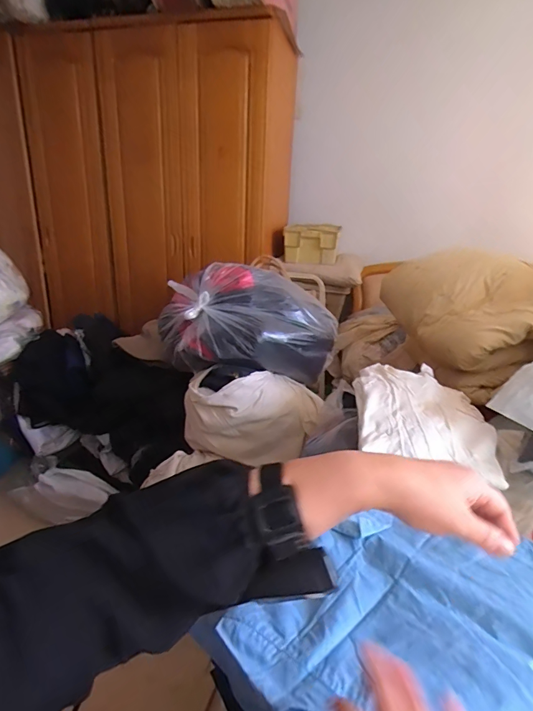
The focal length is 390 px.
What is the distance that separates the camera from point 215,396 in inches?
38.81

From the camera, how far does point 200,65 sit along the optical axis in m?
1.571

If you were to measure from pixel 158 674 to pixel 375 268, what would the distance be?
2091 millimetres

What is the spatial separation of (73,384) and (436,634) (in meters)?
1.379

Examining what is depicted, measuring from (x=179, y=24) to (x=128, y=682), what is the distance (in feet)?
6.546

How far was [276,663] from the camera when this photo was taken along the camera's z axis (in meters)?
0.359

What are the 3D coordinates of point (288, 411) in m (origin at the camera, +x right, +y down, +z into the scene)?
(0.057, 0.145, 1.014)

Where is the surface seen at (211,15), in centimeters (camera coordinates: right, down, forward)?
(-20.6, -127.1, 146.9)

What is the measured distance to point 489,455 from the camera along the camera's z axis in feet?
2.225

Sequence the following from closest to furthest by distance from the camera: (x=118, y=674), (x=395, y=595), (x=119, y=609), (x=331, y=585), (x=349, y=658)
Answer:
(x=119, y=609) → (x=331, y=585) → (x=349, y=658) → (x=395, y=595) → (x=118, y=674)

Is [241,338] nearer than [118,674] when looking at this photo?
No

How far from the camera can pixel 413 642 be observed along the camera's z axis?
1.208 feet

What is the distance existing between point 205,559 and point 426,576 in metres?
0.267

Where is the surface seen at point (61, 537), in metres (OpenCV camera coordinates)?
(-0.146, 0.130, 0.280)

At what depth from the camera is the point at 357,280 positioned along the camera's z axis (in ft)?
6.237

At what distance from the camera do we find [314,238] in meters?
1.865

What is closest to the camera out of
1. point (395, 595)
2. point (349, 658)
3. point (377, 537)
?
point (349, 658)

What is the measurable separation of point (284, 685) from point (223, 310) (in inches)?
35.05

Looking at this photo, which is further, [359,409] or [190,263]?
[190,263]

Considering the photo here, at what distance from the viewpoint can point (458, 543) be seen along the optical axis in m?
0.449

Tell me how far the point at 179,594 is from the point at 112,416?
4.079 feet

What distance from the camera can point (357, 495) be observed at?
314 mm

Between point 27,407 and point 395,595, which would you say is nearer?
point 395,595
